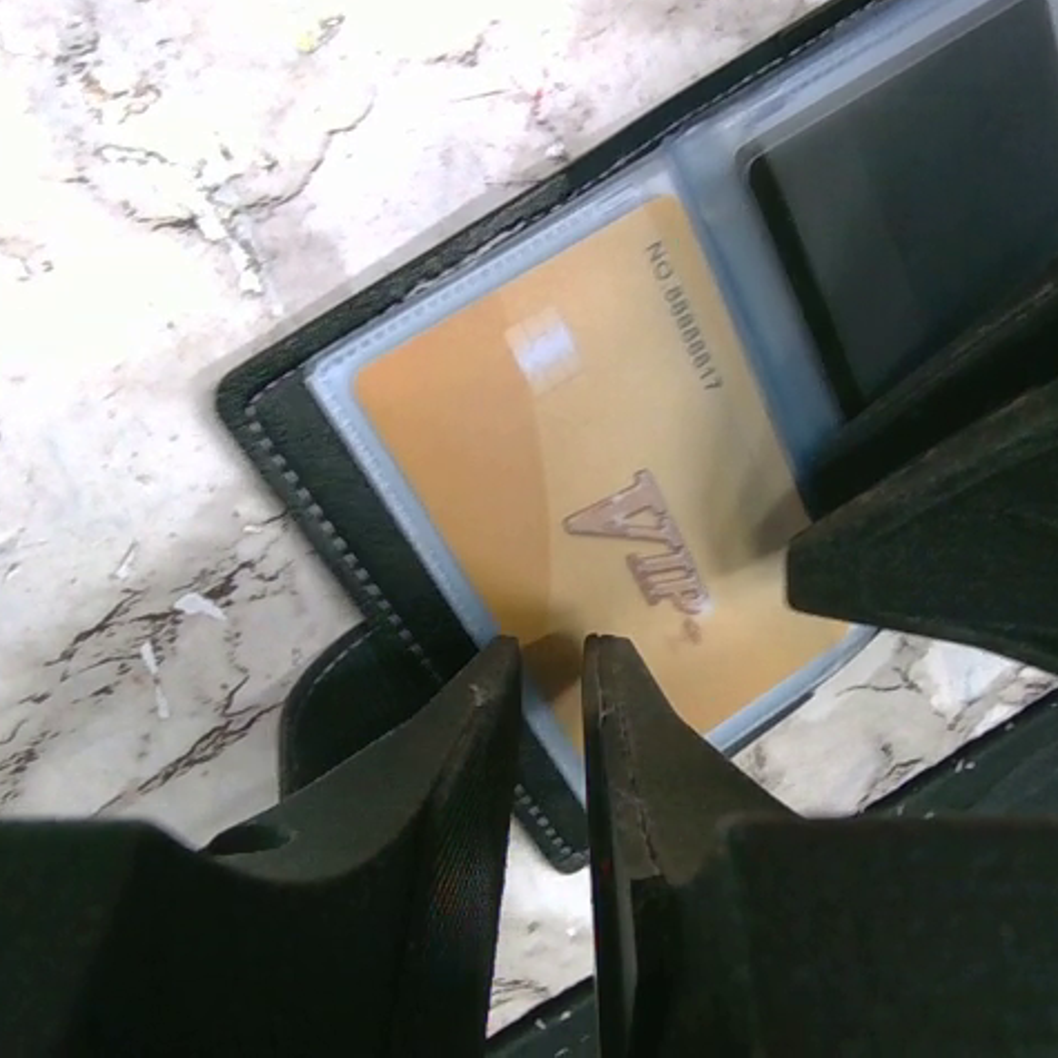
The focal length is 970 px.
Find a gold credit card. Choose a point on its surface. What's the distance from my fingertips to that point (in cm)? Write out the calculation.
Where the fingertips would meet: at (552, 656), depth: about 14.9 cm
Gold credit card: at (566, 410), depth: about 14.3 cm
Forward = object depth - fingertip depth = 14.3 - 14.9 = -0.6 cm
Right of the fingertips: about 0.2 cm
Down from the fingertips: about -3.7 cm
Straight-line distance = sqrt(forward^2 + right^2 + down^2) = sqrt((-0.6)^2 + 0.2^2 + (-3.7)^2) = 3.8 cm
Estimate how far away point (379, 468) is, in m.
0.14
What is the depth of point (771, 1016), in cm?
3.0
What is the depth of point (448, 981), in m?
0.08
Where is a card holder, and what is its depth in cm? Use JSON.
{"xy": [691, 145], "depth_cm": 13.9}
